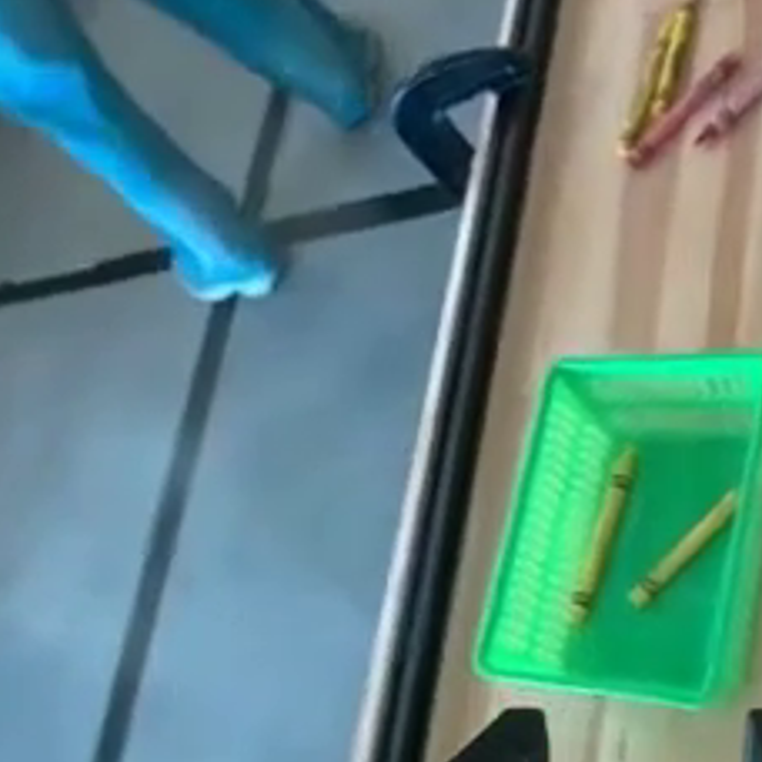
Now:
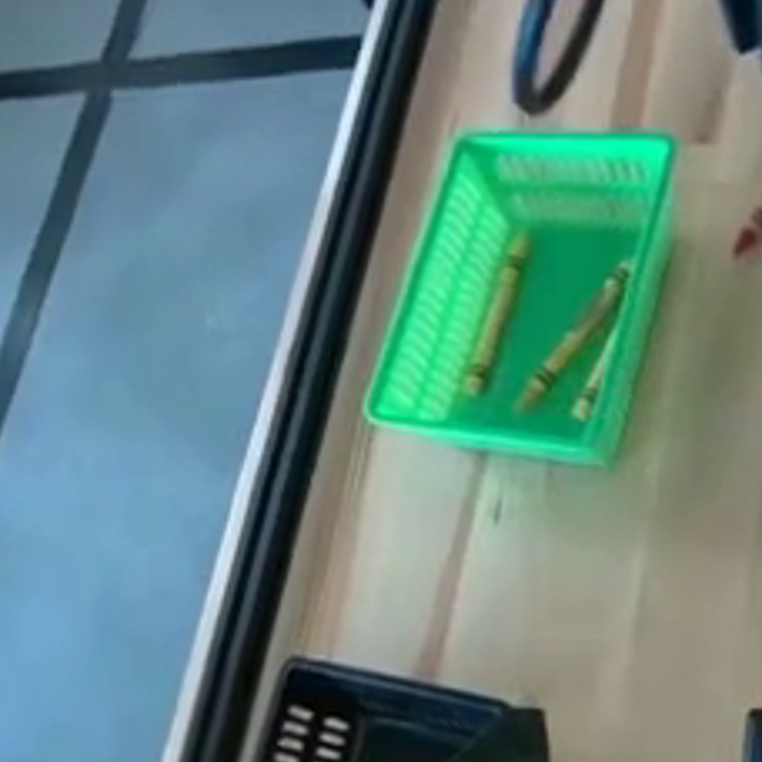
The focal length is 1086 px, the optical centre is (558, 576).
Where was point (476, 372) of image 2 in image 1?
[582, 601]
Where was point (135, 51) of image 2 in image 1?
[265, 214]
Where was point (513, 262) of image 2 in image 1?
[617, 481]
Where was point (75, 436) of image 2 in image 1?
[230, 586]
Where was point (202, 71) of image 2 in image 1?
[325, 226]
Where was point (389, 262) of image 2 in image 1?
[494, 482]
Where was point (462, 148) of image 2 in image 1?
[556, 374]
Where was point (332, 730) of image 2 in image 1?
out of view
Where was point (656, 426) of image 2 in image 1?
out of view
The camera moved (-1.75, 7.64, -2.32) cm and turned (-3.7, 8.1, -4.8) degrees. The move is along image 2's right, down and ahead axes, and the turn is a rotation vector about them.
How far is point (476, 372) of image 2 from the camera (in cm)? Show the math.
Match in image 1: (582, 601)
Lens distortion: small
Corrected for the turn = (582, 601) rotated by (3.7, -8.1, 4.8) degrees = (429, 526)
Shift in y = 526 - 372 = 154 px
Pixels from centre = 526 - 576 = -50 px
Depth = (focal length * move down - pixels from centre * move ahead) / shift = (1086 * 7.64 - (-50) * (-2.32)) / 154 = (8297.04 - 116) / 154 = 8181.04 / 154 = 53.1 cm
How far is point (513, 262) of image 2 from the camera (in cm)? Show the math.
Match in image 1: (617, 481)
Lens distortion: small
Corrected for the turn = (617, 481) rotated by (3.7, -8.1, 4.8) degrees = (474, 408)
Shift in y = 408 - 262 = 146 px
Pixels from centre = 408 - 576 = -168 px
Depth = (focal length * move down - pixels from centre * move ahead) / shift = (1086 * 7.64 - (-168) * (-2.32)) / 146 = (8297.04 - 389.76) / 146 = 7907.28 / 146 = 54.2 cm
